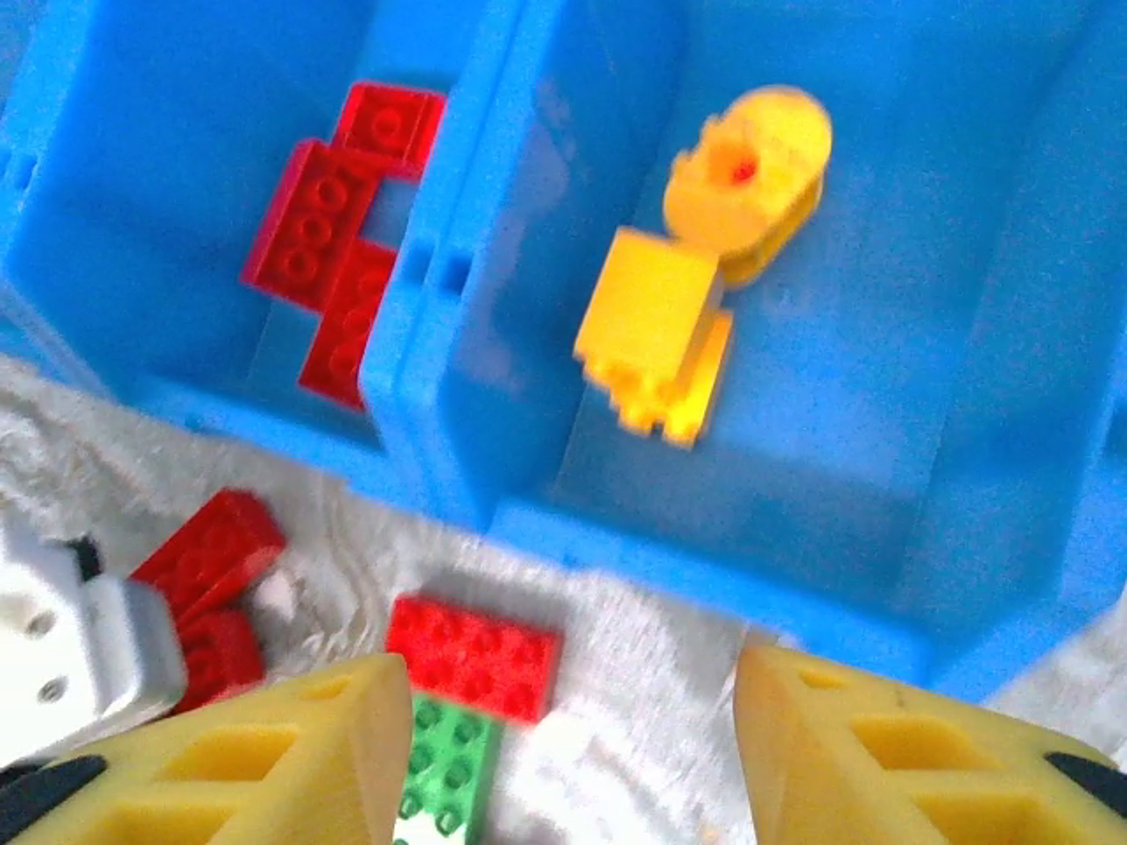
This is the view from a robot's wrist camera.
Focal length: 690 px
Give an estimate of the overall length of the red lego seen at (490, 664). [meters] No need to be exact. 0.07m.
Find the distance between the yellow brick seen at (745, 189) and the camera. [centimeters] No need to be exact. 23cm.
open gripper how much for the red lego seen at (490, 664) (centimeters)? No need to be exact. 3cm.
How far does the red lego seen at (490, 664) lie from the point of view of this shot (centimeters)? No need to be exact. 25cm.
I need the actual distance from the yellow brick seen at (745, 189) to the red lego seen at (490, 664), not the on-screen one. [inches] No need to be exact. 7in.
